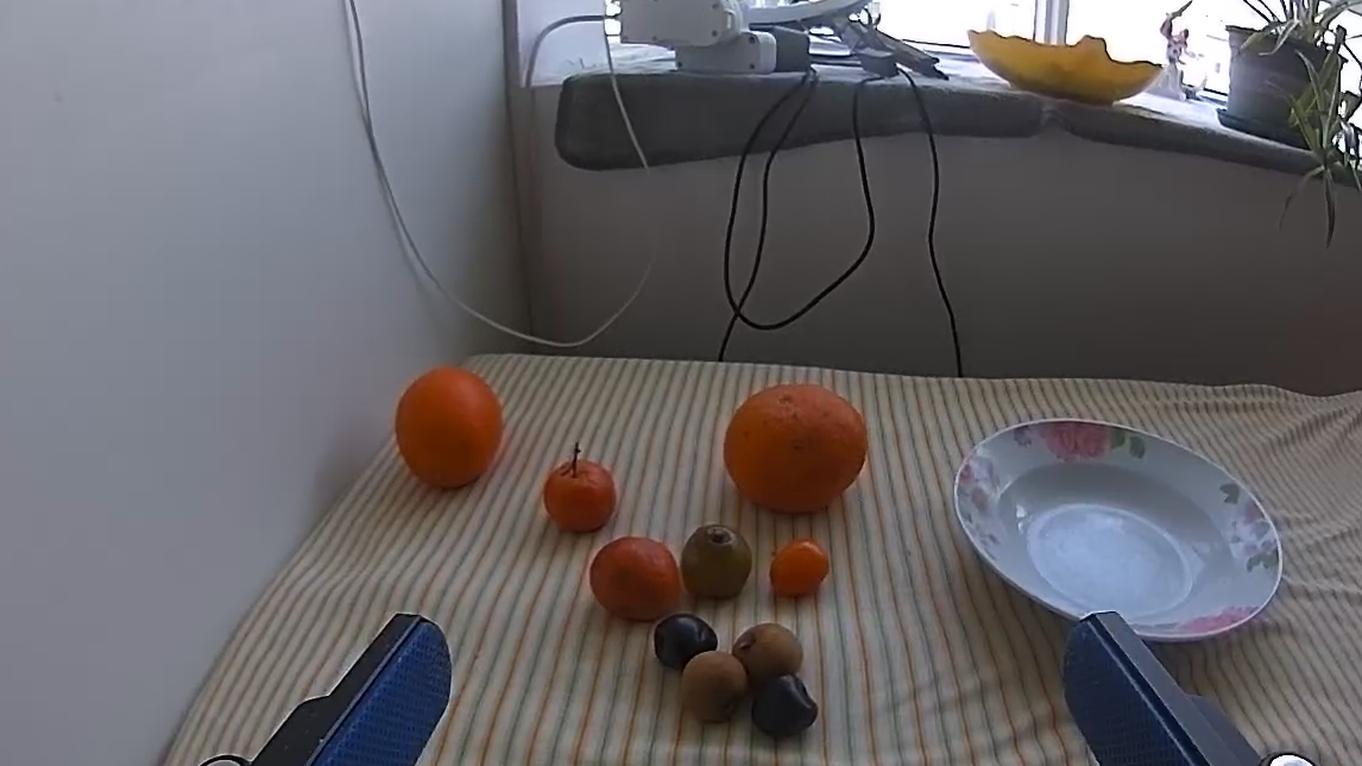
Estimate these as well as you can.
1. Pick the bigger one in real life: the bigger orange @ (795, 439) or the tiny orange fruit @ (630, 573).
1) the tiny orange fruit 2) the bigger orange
2) the bigger orange
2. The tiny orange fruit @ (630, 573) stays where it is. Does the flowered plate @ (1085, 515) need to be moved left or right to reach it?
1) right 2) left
2) left
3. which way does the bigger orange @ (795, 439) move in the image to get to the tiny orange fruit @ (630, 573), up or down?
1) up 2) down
2) down
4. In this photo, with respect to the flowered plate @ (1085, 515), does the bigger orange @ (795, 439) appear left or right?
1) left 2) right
1) left
